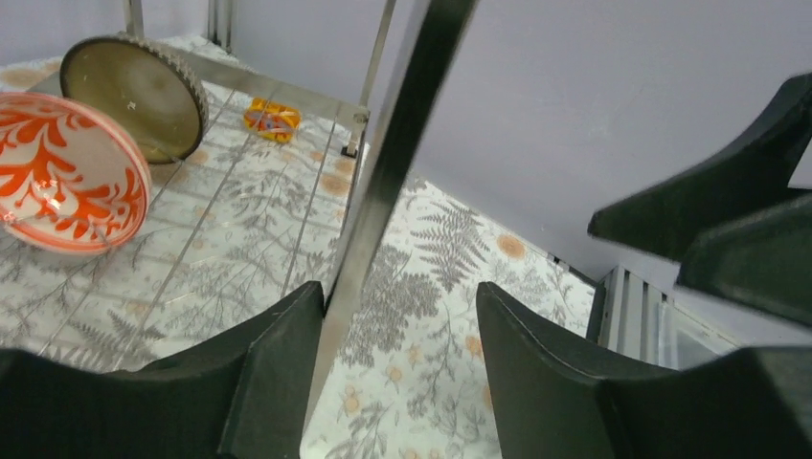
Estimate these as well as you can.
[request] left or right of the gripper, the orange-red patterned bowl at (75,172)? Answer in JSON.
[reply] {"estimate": "left"}
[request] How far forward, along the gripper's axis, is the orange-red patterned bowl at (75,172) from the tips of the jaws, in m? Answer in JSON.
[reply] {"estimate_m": 0.152}
